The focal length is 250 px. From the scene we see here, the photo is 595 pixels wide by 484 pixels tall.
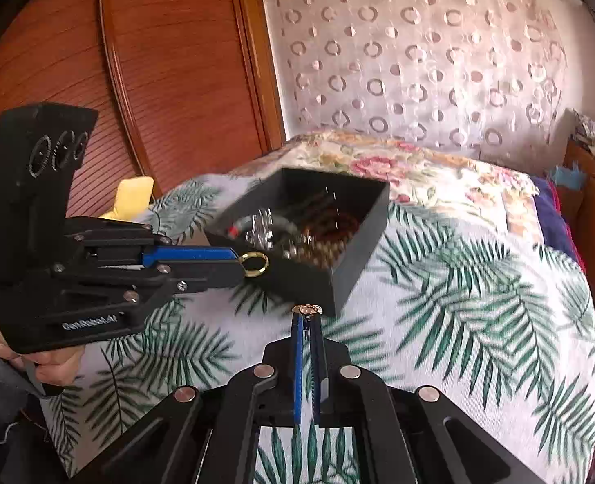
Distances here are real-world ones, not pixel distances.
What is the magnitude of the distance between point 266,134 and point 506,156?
1.743 meters

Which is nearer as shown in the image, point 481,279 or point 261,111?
point 481,279

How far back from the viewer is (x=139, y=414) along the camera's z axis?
0.448 ft

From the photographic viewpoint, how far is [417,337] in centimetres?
16.1

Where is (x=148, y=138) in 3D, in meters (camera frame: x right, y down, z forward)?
(-0.569, -0.407, 0.786)

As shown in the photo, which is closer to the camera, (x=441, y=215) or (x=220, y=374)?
(x=220, y=374)

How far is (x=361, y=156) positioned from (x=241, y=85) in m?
0.713

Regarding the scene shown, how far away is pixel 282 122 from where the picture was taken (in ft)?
7.360

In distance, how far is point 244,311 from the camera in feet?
0.682

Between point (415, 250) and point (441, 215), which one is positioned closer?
point (415, 250)

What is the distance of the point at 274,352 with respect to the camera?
90mm

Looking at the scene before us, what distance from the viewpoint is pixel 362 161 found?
1.095 metres

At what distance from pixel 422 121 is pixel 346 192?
184.4cm

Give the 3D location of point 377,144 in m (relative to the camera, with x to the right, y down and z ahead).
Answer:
(0.424, -0.530, 1.234)

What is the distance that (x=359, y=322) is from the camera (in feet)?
0.592

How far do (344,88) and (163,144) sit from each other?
1545mm

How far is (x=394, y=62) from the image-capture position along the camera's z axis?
141.5 centimetres

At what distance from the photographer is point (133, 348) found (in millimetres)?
188

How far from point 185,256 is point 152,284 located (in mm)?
34

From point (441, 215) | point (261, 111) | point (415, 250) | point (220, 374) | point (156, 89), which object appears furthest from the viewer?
point (261, 111)

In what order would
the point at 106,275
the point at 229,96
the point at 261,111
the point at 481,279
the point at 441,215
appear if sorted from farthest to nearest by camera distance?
the point at 261,111 → the point at 229,96 → the point at 441,215 → the point at 481,279 → the point at 106,275

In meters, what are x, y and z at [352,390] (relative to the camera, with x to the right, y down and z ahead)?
(0.017, 0.047, 0.069)

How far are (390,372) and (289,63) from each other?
236.7cm
